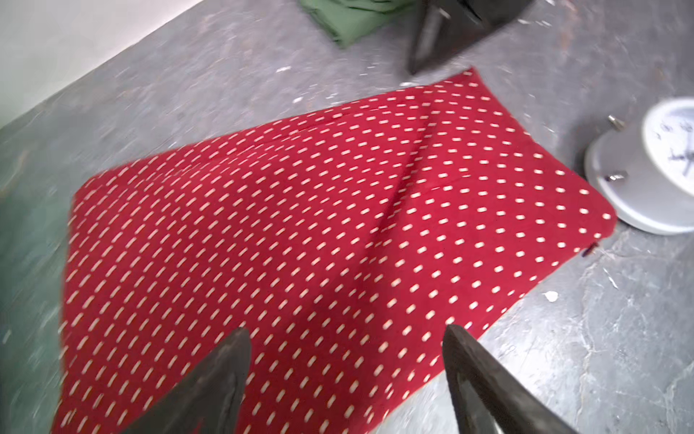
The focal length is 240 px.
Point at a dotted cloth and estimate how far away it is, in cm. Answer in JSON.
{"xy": [341, 229], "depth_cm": 20.2}
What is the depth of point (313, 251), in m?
0.20
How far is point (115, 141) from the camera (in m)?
0.29
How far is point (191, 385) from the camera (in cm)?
6.2
